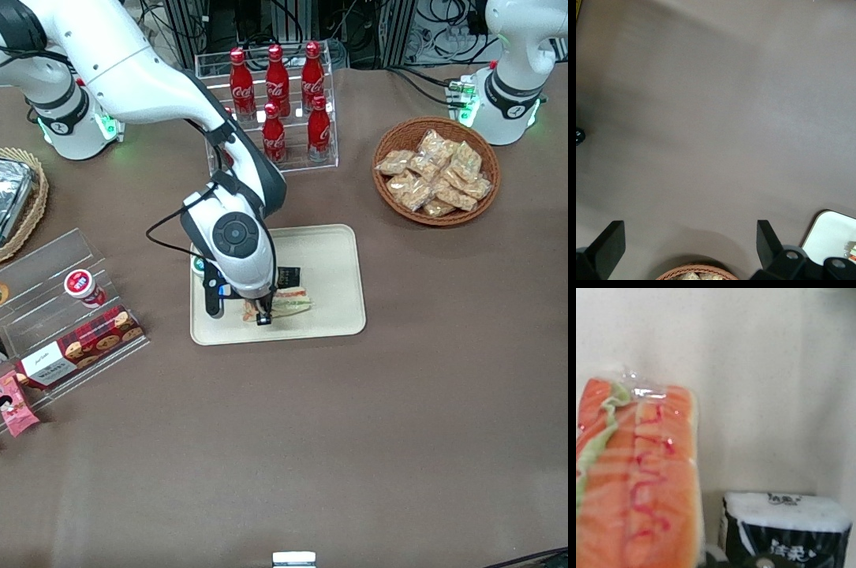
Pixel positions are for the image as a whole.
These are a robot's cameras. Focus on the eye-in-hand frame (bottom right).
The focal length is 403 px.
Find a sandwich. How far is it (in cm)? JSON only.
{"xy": [626, 491], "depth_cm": 10.7}
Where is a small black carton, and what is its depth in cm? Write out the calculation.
Position in the image: (789, 538)
Endpoints: (719, 525), (846, 548)
Size in pixels = √((846 − 719)² + (548 − 525)²) = 129 px
True size ≈ 5.4 cm
Distance from the camera = focal length × true size / size in pixels = 403 × 5.4 / 129 = 16.9 cm
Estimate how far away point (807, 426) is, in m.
0.191
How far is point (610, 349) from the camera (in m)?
0.180
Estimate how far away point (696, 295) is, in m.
0.177
